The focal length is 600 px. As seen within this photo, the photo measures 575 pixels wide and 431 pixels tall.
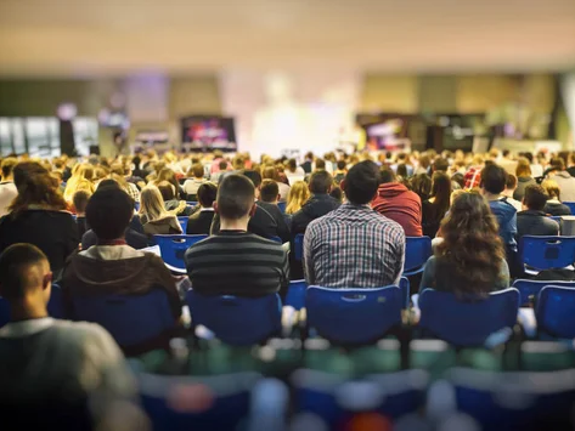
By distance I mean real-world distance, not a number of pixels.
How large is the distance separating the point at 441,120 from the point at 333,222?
2022 cm

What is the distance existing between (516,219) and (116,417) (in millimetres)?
3953

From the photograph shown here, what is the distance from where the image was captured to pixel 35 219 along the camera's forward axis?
383 centimetres

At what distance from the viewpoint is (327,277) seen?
3.32 meters

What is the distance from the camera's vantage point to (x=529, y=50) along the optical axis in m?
11.9

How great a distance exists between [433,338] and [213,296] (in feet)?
3.77

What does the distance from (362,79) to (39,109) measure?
12.3m

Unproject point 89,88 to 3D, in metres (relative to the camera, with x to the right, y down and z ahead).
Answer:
(-7.53, -4.85, 23.00)

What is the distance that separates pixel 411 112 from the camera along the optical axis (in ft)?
76.7

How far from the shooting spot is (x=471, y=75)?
76.0 ft

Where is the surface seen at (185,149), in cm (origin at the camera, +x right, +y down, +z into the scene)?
(-376, -242, 2221)

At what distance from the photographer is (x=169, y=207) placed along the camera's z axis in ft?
20.8

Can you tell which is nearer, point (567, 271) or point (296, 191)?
point (567, 271)

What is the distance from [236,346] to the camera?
299cm

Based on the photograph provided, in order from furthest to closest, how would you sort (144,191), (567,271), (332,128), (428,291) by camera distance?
(332,128) → (144,191) → (567,271) → (428,291)

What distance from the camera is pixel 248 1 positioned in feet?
19.7

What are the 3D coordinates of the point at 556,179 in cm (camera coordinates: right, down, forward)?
(349, -47, 768)

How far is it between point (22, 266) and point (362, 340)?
1636mm

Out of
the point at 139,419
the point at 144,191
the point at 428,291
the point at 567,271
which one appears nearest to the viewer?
the point at 139,419

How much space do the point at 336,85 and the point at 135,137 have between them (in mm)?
7824

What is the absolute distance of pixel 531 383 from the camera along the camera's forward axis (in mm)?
1750

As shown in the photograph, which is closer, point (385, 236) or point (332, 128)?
point (385, 236)

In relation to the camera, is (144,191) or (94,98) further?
(94,98)
